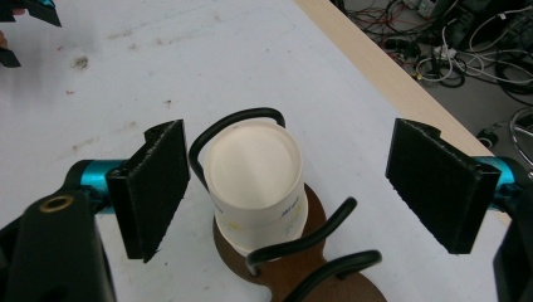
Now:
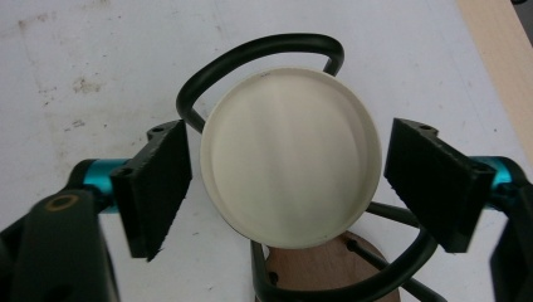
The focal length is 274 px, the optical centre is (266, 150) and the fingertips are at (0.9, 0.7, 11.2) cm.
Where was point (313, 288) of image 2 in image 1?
out of view
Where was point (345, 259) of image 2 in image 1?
[338, 290]
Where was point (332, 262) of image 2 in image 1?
[328, 294]
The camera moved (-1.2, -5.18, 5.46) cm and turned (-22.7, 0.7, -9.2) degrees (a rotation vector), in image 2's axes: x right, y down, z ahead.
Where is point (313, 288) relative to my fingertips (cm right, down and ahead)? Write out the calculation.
Same point in image 1: out of view, so can't triangulate
Estimated depth ~ 19.8 cm
Right of the camera = (x - centre x) * depth / focal length = (313 - 266) * 19.8 / 274 = 3.4 cm
Down from the camera = (y - centre y) * depth / focal length = (288 - 150) * 19.8 / 274 = 10.0 cm
From the fingertips = (right, down, depth) - fingertips = (3.4, 10.0, 19.8) - (0.9, 0.7, 11.2) = (2.5, 9.3, 8.6) cm
Between the fingers? no
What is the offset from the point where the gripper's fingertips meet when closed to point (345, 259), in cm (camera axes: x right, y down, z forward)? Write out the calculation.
Same point in image 1: (338, 290)
Lens distortion: small
Corrected for the turn = (338, 290) rotated by (22.7, -0.7, 9.2) degrees = (314, 179)
Disparity in y = 179 - 259 = -80 px
Pixels from centre = 179 - 150 = 29 px
Depth = (focal length * move down - pixels from centre * move ahead) / disparity = (274 * (-5.18) - 29 * 5.46) / (-80) = (-1419.32 - 158.34) / (-80) = -1577.66 / (-80) = 19.7 cm
Right of the camera = (x - centre x) * depth / focal length = (345 - 266) * 19.7 / 274 = 5.7 cm
Down from the camera = (y - centre y) * depth / focal length = (259 - 150) * 19.7 / 274 = 7.8 cm
From the fingertips = (right, down, depth) - fingertips = (5.7, 7.8, 19.7) - (0.9, 0.7, 11.2) = (4.8, 7.1, 8.5) cm
Between the fingers? no
